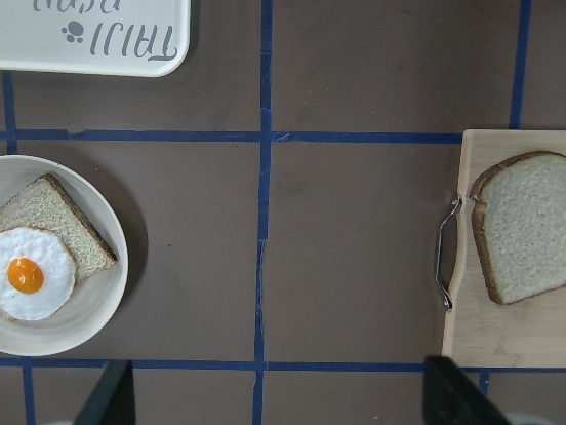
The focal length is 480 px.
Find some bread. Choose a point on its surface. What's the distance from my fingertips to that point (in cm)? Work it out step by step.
Where the fingertips would meet: pixel (275, 369), depth ≈ 16.0 cm
Bread: pixel (519, 194), depth ≈ 43.8 cm
Ahead = object depth - fingertip depth = 43.8 - 16.0 = 27.8 cm
Right of the fingertips ≈ 24.5 cm
Down from the fingertips ≈ -6.0 cm
Total distance = √(ahead² + right² + down²) = √(27.8² + 24.5² + (-6.0)²) = 37.5 cm
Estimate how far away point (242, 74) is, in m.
0.445
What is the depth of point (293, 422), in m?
0.508
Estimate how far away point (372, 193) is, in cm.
46.4
